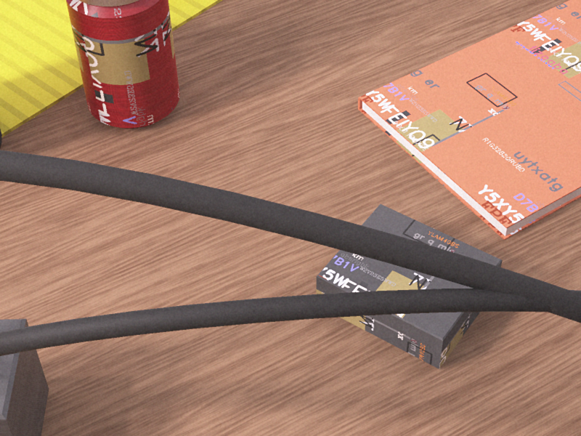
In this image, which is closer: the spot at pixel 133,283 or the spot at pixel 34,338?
The spot at pixel 34,338, I think.
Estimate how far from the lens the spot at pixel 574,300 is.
Around 45.1 cm.
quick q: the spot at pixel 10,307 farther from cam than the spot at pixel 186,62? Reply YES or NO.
NO
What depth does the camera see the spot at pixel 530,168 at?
Somewhere near 69.6 cm.
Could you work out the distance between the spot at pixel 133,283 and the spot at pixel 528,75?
Looks like 32.7 cm.
